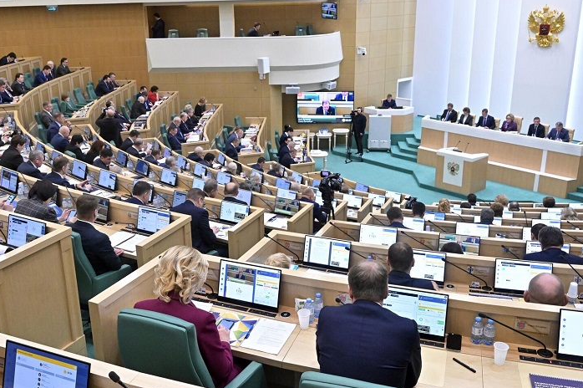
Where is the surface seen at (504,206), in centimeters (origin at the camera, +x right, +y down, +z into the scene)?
(328, 20, 910)

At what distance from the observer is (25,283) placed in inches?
152

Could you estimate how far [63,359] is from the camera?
2.52 m

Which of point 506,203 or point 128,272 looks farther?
point 506,203

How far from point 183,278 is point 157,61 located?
45.1 feet

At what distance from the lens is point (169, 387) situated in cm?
244

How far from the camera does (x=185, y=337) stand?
2.69 meters

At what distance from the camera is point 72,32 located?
52.5 feet

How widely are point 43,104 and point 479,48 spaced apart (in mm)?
12567

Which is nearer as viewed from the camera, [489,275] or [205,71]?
[489,275]

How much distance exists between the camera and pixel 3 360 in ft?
9.07

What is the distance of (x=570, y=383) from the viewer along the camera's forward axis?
315 centimetres

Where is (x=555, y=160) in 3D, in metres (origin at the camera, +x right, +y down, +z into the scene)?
(5.60, -0.70, 12.57)

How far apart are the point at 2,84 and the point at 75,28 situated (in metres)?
5.40

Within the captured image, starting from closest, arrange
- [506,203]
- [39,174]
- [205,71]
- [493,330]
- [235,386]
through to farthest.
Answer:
[235,386] → [493,330] → [39,174] → [506,203] → [205,71]

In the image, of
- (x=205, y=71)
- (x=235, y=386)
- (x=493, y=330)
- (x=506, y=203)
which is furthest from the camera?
(x=205, y=71)

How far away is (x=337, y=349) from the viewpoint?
9.27ft

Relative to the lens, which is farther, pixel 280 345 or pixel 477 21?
pixel 477 21

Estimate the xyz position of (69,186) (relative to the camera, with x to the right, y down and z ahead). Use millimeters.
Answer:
(-2721, -87, 6974)

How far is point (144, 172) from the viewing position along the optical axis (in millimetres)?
8831

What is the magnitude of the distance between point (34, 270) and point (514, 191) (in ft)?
37.5

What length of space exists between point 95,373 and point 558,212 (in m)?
7.33

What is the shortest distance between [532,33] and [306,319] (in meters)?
14.6
